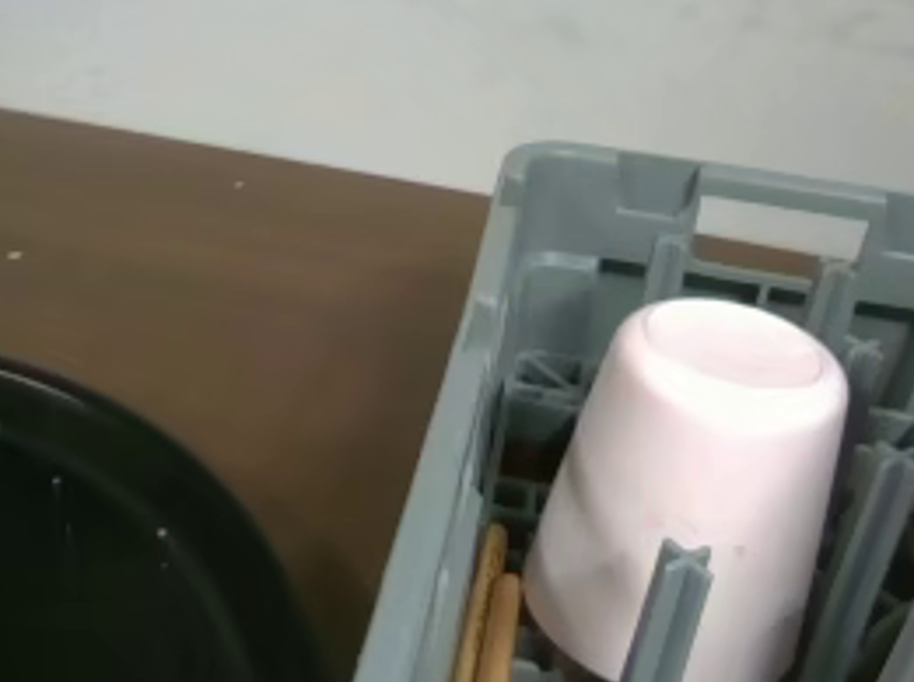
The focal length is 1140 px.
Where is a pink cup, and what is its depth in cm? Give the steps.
Pixel: (702, 456)
Edges: (566, 464), (821, 530)
Span in pixels = √((821 − 566)² + (530 − 464)²) = 263 px
True span ≈ 6.3 cm
Depth = focal length × true span ÷ span in pixels = 1140 × 6.3 ÷ 263 = 27.3 cm
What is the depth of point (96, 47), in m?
0.660
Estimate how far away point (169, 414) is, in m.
0.431
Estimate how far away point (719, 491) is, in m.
0.266
